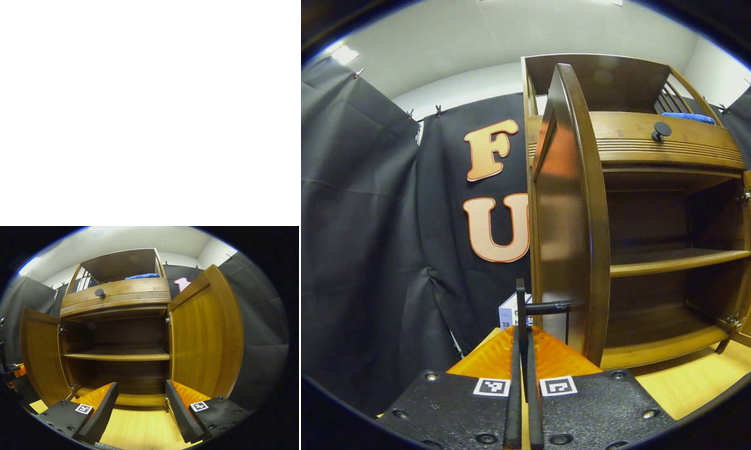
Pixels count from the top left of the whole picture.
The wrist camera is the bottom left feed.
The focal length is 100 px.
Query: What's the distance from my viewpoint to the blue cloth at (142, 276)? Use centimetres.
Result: 43.4
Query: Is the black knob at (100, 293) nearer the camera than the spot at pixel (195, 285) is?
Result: No.
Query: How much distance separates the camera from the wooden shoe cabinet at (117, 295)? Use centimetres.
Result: 39.2
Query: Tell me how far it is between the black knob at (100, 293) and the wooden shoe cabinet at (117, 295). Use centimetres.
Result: 7.9
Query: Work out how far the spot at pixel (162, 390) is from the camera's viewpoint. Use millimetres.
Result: 573
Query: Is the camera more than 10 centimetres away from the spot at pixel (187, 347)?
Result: Yes.
